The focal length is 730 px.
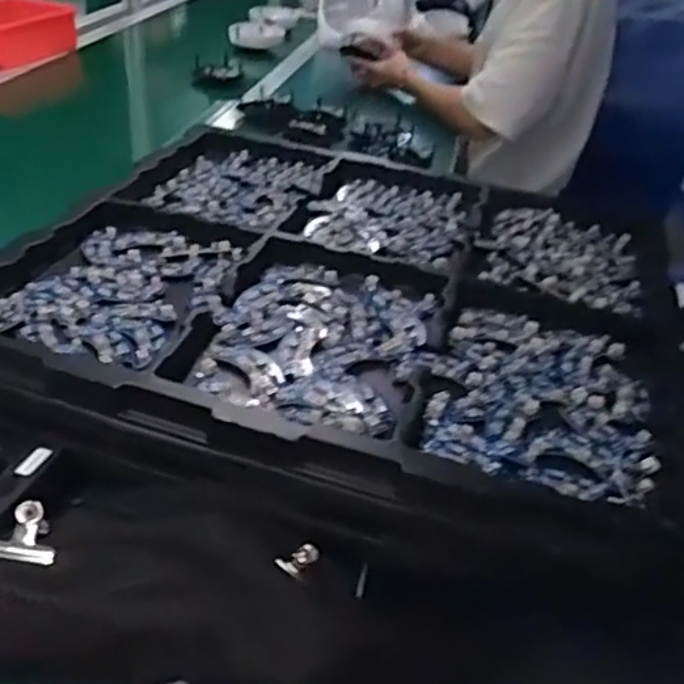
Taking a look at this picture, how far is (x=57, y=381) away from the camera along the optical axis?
0.463m

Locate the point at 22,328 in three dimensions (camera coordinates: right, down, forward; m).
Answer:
(-0.228, -0.010, 0.512)

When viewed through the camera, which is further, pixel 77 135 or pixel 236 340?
pixel 77 135

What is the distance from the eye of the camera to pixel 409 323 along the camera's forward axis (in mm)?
587

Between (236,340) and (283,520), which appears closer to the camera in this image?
(283,520)

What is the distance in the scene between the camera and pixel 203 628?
15.52 inches

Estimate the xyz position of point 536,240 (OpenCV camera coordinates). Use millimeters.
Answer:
(195, -101, 770)

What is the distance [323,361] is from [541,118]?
1.019m

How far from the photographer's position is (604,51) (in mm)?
1289

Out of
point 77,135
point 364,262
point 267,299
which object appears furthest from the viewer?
point 77,135

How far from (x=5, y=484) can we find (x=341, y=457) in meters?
0.214

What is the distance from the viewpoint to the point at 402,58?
1427 millimetres

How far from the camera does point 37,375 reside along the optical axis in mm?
464

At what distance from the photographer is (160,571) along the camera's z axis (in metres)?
0.407

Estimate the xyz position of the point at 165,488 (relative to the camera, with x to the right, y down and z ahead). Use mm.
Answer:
(-115, 95, 464)

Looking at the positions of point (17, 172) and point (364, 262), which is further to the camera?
point (17, 172)

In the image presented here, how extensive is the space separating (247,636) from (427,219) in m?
0.496

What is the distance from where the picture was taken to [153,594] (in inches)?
15.79

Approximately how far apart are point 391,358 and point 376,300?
0.087 meters

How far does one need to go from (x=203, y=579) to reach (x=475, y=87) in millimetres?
1059

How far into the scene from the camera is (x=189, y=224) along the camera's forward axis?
66.6 cm

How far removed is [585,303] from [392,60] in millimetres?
934

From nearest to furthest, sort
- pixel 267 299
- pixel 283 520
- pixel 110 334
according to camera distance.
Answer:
pixel 283 520 < pixel 110 334 < pixel 267 299
